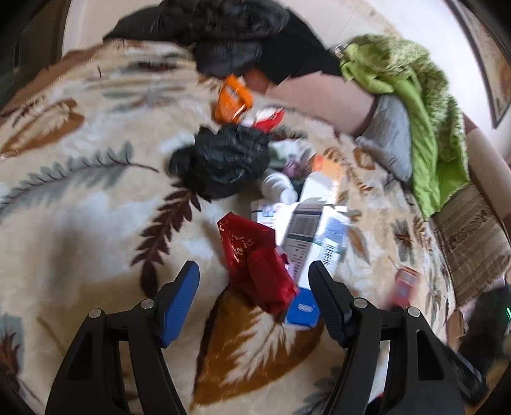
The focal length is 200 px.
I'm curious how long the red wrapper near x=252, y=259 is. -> 8.1 centimetres
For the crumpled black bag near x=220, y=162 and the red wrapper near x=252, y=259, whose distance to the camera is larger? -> the crumpled black bag
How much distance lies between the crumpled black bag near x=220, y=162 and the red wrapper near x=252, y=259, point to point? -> 8.8 centimetres
